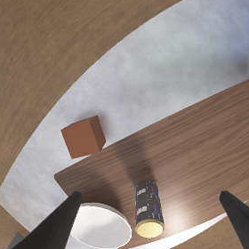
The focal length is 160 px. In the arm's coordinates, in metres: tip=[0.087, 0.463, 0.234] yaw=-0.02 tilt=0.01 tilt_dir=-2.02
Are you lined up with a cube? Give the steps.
Cube: at (83, 137)
Going straight down, the gripper lands at: (142, 117)
Error right in the image ≈ -0.106 m
Error up in the image ≈ -0.025 m
Image right, in the arm's axes = (cos(yaw), sin(yaw)) = (cos(-0.02), sin(-0.02)) = (1.000, -0.020)
Image up, in the arm's axes = (-sin(yaw), cos(yaw)) = (0.020, 1.000)
Move = error right × image right + error up × image up = -0.106 × (1.000, -0.020) + (-0.025) × (0.020, 1.000) = (-0.106, -0.023) m
Goal = tip + move = (0.087, 0.463) + (-0.106, -0.023) = (-0.019, 0.440) m
Length of the move = √((-0.106)² + (-0.023)²) = 0.108 m
Lined up (within 0.02 m)? 0.108 ≥ 0.02, so no
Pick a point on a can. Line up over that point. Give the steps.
Can: at (149, 210)
Going straight down, the gripper lands at: (142, 117)
Error right in the image ≈ 0.013 m
Error up in the image ≈ -0.146 m
Image right, in the arm's axes = (cos(yaw), sin(yaw)) = (cos(-0.02), sin(-0.02)) = (1.000, -0.020)
Image up, in the arm's axes = (-sin(yaw), cos(yaw)) = (0.020, 1.000)
Move = error right × image right + error up × image up = 0.013 × (1.000, -0.020) + (-0.146) × (0.020, 1.000) = (0.010, -0.146) m
Goal = tip + move = (0.087, 0.463) + (0.010, -0.146) = (0.097, 0.317) m
Length of the move = √(0.010² + (-0.146)²) = 0.146 m
Lined up before moving (within 0.02 m)? 0.146 ≥ 0.02, so no
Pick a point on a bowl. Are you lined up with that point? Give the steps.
Bowl: at (100, 227)
Going straight down, the gripper lands at: (142, 117)
Error right in the image ≈ -0.117 m
Error up in the image ≈ -0.322 m
Image right, in the arm's axes = (cos(yaw), sin(yaw)) = (cos(-0.02), sin(-0.02)) = (1.000, -0.020)
Image up, in the arm's axes = (-sin(yaw), cos(yaw)) = (0.020, 1.000)
Move = error right × image right + error up × image up = -0.117 × (1.000, -0.020) + (-0.322) × (0.020, 1.000) = (-0.123, -0.320) m
Goal = tip + move = (0.087, 0.463) + (-0.123, -0.320) = (-0.036, 0.143) m
Length of the move = √((-0.123)² + (-0.320)²) = 0.343 m
Lined up (within 0.02 m)? 0.343 ≥ 0.02, so no
